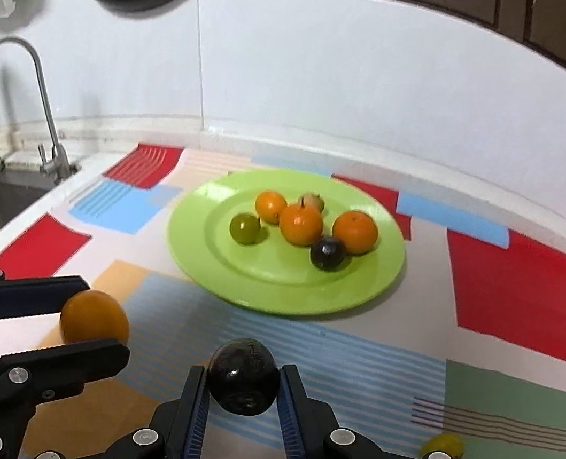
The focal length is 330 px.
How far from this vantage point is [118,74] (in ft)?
1.404

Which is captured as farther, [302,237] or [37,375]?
[302,237]

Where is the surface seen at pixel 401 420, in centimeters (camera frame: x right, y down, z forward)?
(8.0, 11.8, 17.6)

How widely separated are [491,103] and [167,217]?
0.395 meters

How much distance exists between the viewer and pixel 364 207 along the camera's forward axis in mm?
347

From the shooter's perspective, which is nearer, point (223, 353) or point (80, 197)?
point (223, 353)

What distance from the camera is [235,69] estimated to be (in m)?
0.387

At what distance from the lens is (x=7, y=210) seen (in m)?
0.389

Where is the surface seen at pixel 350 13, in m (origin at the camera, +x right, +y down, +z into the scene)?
(0.082, -0.247, 0.309)

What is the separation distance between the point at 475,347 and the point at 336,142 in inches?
11.15

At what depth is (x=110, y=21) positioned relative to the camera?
0.375 m

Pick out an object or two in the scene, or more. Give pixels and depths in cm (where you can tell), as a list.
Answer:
- dark plum (243, 382): 10.0 cm
- small yellow fruit (442, 445)

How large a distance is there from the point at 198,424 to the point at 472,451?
19.1 centimetres

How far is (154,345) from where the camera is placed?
0.677ft

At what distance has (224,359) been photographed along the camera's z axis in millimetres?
105

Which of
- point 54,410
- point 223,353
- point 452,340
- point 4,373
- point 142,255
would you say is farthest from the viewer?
point 142,255

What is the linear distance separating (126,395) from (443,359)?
0.229m

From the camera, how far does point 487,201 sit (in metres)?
0.359
